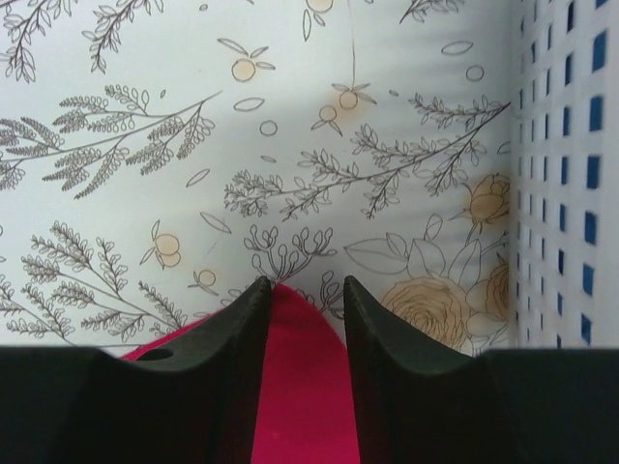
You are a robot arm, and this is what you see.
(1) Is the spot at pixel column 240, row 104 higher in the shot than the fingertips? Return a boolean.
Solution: True
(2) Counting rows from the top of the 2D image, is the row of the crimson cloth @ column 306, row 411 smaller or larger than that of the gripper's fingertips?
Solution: Larger
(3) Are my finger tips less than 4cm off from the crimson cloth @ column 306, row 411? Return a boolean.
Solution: False
